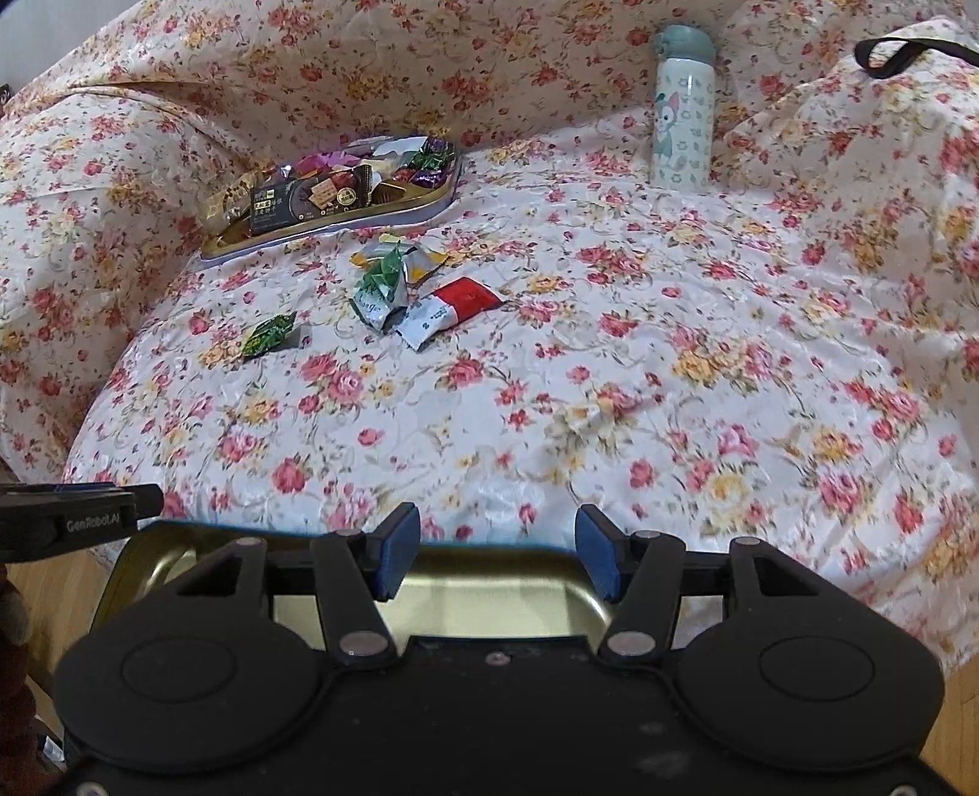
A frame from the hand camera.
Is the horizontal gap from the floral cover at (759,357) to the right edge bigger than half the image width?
no
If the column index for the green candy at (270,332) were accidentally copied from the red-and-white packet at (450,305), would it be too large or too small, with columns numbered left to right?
too large
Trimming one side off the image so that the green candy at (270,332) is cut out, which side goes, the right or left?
left
